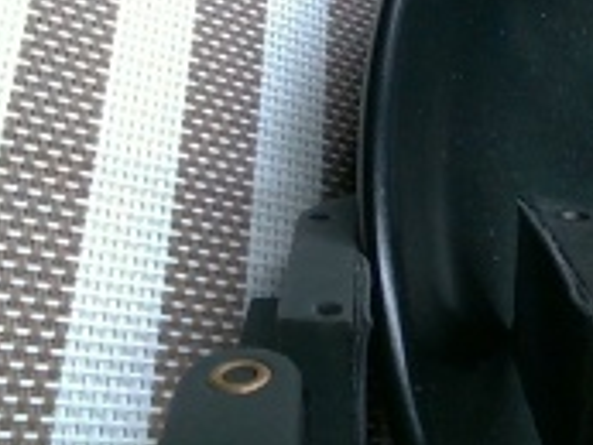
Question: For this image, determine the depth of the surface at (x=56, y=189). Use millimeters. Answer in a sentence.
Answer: The surface at (x=56, y=189) lies at roughly 101 millimeters from the camera.

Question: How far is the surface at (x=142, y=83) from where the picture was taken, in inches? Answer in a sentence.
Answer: The distance between the lens and the surface at (x=142, y=83) is 4 inches.

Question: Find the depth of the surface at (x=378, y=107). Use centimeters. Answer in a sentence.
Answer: The estimated depth of the surface at (x=378, y=107) from the camera is 9 centimeters.

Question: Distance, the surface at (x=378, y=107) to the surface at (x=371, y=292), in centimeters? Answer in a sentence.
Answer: The 3D distance between the surface at (x=378, y=107) and the surface at (x=371, y=292) comes to 2 centimeters.

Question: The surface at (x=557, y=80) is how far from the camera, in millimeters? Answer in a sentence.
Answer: Seen from the camera, the surface at (x=557, y=80) lies at a depth of 148 millimeters.

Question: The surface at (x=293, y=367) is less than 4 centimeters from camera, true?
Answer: No.

